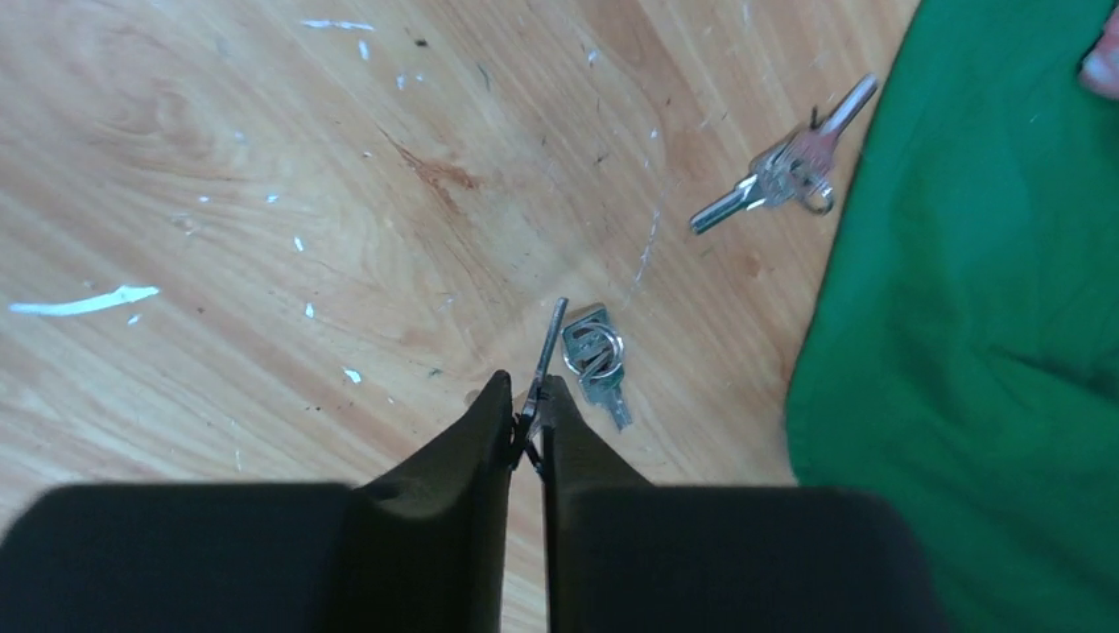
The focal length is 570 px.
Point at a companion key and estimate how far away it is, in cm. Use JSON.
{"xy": [597, 364], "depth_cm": 20.2}
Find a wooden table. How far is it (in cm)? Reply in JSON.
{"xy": [264, 198], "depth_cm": 14.9}
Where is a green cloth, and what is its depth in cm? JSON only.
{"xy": [975, 330], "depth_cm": 23.4}
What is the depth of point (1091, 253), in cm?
24.0
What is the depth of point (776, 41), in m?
0.164
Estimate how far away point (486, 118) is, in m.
0.154
